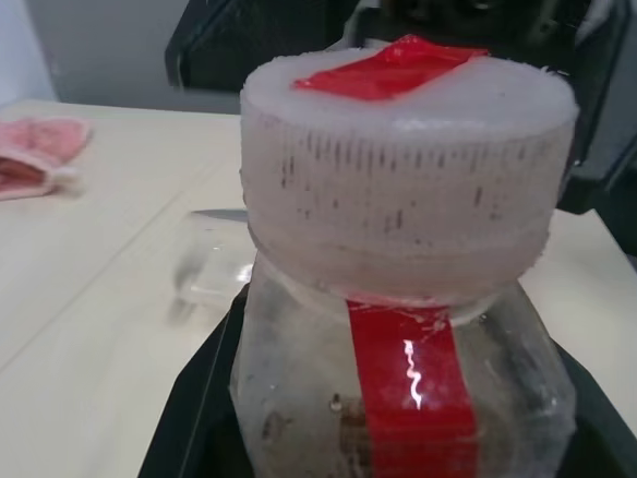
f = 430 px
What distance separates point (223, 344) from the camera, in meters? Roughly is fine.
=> 0.07 m
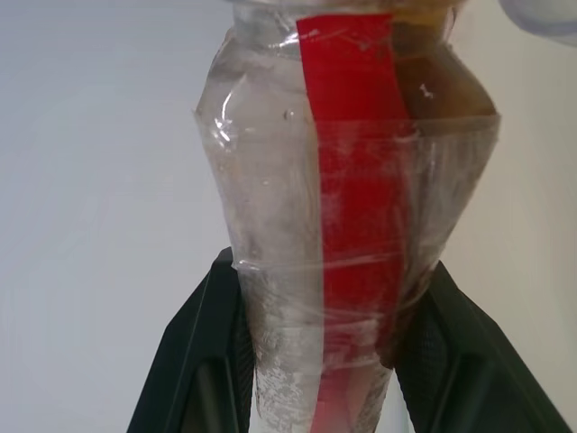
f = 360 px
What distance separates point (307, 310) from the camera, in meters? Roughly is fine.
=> 0.06 m
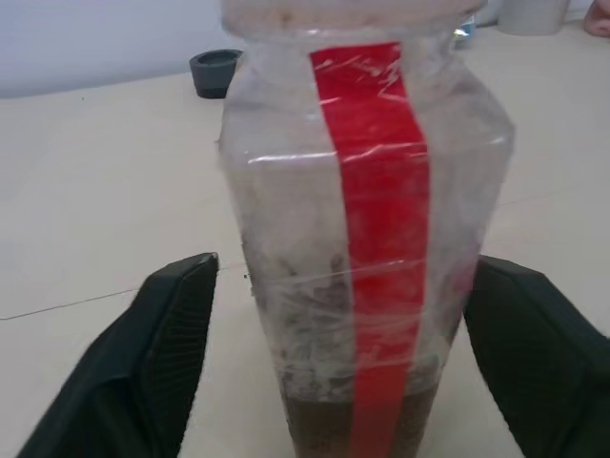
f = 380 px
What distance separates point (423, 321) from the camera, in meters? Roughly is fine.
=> 0.07 m
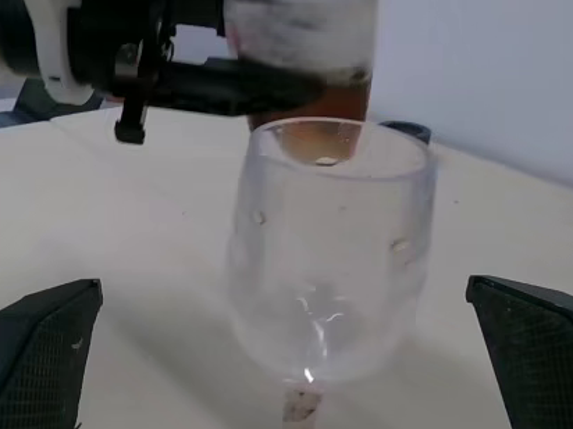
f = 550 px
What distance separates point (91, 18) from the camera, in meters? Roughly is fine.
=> 0.23 m
